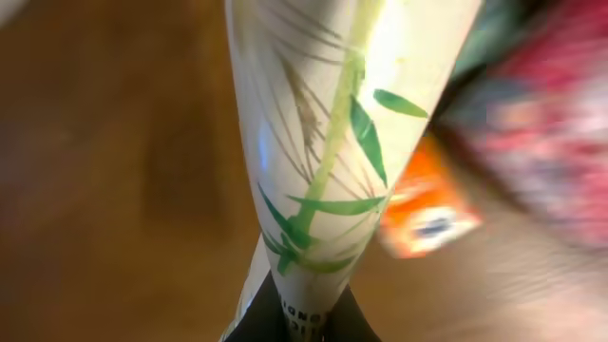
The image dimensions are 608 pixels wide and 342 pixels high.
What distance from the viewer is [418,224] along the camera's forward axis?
0.689 ft

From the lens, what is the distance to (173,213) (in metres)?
0.253

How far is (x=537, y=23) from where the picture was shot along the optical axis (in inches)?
6.90

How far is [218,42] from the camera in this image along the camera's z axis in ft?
0.765

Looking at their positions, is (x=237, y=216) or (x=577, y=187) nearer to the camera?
(x=577, y=187)

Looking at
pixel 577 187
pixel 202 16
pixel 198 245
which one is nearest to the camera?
pixel 577 187

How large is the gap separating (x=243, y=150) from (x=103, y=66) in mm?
133

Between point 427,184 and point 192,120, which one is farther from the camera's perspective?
point 192,120

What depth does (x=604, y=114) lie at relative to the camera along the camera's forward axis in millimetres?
153

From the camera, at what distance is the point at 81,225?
0.863 feet

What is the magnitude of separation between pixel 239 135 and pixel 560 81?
0.657 feet

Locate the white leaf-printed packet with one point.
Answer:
[332,142]

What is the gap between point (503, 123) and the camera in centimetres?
17.1

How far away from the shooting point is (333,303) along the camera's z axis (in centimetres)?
6.9

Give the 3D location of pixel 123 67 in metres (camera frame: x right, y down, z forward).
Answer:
(-0.142, -0.081, 0.243)

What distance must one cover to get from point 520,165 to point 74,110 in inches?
12.76

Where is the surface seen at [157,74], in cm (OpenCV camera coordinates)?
(-11.3, -7.5, 24.1)

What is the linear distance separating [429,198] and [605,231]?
0.092 metres
